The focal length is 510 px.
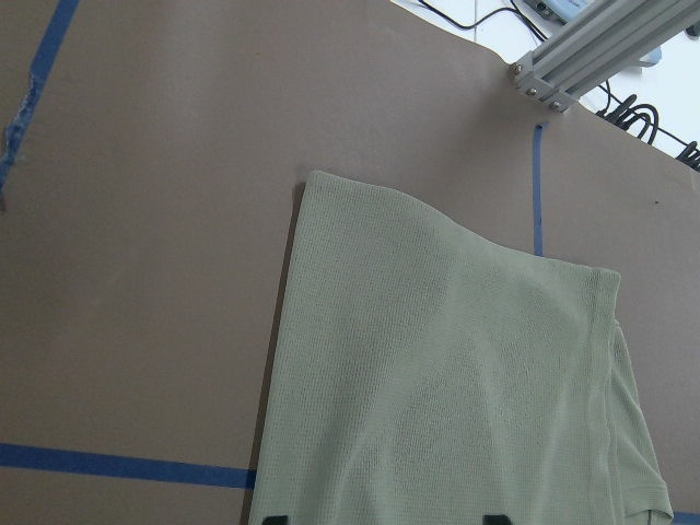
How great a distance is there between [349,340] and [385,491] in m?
0.096

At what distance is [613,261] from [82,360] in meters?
0.466

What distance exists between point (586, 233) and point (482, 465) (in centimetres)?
25.7

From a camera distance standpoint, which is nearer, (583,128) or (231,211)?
(231,211)

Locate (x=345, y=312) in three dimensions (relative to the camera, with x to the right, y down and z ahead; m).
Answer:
(-0.004, 0.032, 0.344)

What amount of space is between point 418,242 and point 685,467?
13.15 inches

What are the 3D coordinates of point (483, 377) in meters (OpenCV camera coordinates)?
(0.101, 0.085, 0.384)

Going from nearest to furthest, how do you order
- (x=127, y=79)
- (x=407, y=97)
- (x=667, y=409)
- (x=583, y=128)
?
(x=127, y=79)
(x=407, y=97)
(x=667, y=409)
(x=583, y=128)

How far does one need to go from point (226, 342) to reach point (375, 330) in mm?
103

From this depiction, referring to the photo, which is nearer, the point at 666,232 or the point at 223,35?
the point at 223,35

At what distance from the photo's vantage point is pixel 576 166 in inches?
20.34

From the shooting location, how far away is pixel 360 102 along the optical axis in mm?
404

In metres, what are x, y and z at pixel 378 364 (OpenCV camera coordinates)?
(0.019, 0.067, 0.345)

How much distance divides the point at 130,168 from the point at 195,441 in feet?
0.534

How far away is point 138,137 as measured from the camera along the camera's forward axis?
311 millimetres

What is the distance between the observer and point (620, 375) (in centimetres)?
45.6

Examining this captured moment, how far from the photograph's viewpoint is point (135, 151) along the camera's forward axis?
1.010ft

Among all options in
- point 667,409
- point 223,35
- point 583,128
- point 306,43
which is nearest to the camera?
point 223,35

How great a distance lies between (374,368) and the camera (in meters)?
0.343

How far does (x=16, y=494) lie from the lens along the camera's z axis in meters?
0.236

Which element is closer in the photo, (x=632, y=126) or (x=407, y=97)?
(x=407, y=97)

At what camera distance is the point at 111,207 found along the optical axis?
292mm

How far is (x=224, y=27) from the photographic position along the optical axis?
1.192 ft
